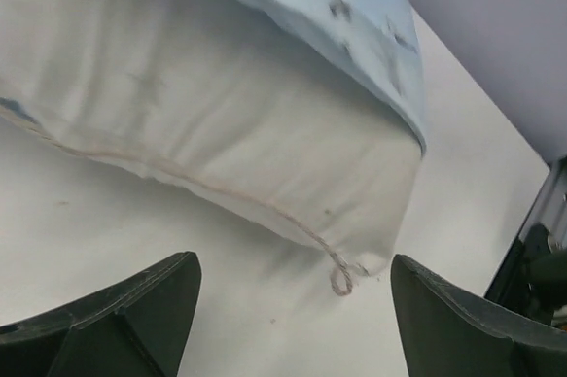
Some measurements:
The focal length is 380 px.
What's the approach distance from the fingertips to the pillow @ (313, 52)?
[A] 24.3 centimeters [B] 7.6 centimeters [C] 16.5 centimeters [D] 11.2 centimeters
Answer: [B] 7.6 centimeters
